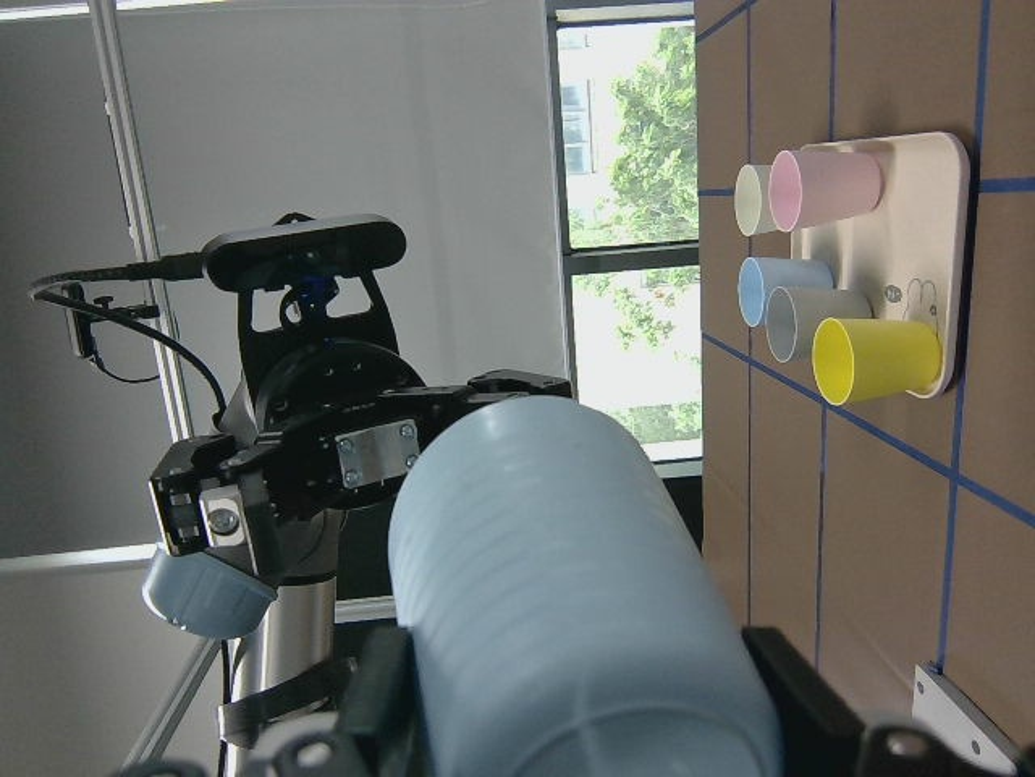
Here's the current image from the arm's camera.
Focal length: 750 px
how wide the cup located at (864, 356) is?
about 6.6 centimeters
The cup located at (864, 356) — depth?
about 61.4 centimeters
